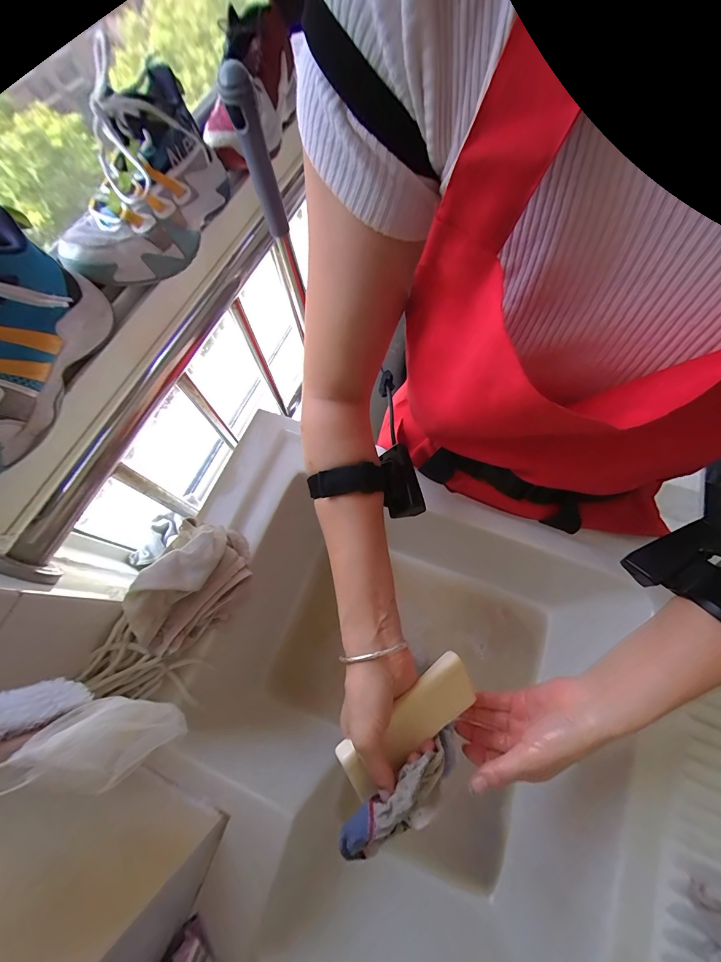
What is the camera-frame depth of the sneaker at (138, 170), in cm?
38.1
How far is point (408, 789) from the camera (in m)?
0.254
